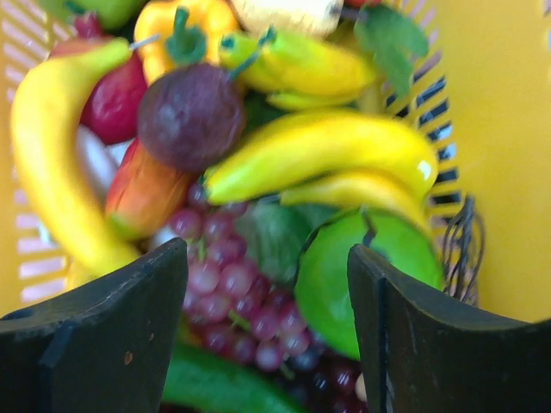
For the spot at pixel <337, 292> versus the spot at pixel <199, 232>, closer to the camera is the spot at pixel <337, 292>.
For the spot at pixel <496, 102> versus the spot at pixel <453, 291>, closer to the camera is the spot at pixel <496, 102>.
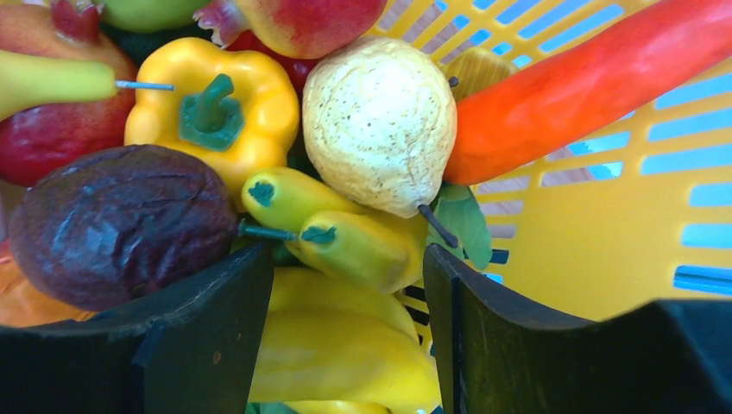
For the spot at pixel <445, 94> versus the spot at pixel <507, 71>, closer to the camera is the spot at pixel <445, 94>.
